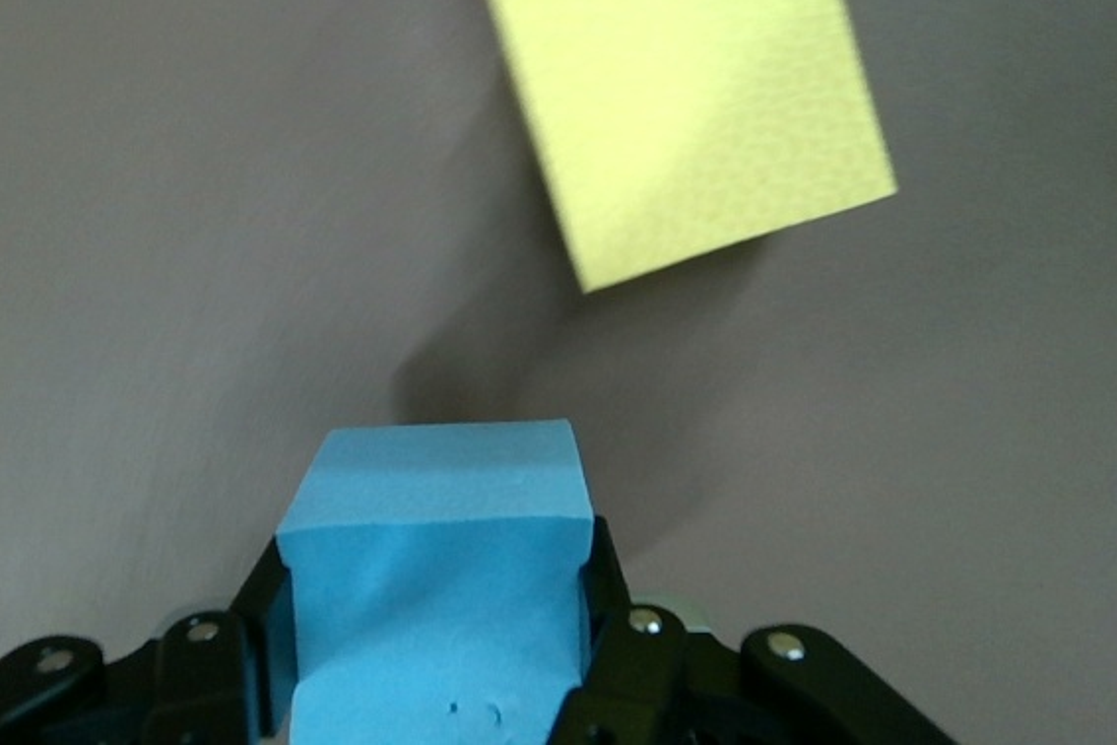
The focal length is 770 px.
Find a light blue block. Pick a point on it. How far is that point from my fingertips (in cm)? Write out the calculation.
Where the fingertips would meet: at (442, 552), depth ≈ 16.4 cm
Light blue block: at (434, 542), depth ≈ 12.9 cm
Ahead = object depth − fingertip depth = 12.9 − 16.4 = -3.5 cm
Right of the fingertips ≈ 0.1 cm
Down from the fingertips ≈ -1.4 cm
Distance = √(ahead² + right² + down²) = √((-3.5)² + 0.1² + (-1.4)²) = 3.8 cm
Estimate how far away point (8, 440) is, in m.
0.22
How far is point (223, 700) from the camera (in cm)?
9.2
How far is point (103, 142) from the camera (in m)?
0.21
